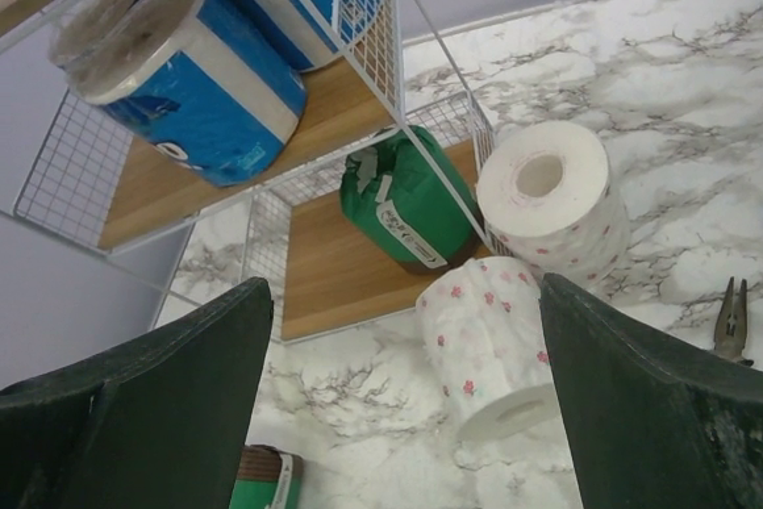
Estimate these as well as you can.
If the white roll seen at column 107, row 7 and the green roll seen at column 392, row 195 were accidentally swapped, on which side of the white roll seen at column 107, row 7 would the green roll seen at column 392, row 195 then be, left or right?
Answer: Left
Starting at the green roll seen at column 392, row 195 and applying the offset to the white roll seen at column 107, row 7 twice, on which side of the white roll seen at column 107, row 7 do you land, left or right?
Answer: Left
If a gradient fades the image to black at its top edge, which of the white roll seen at column 107, row 7 or the green roll seen at column 392, row 195 would be dimmed more?
Answer: The white roll
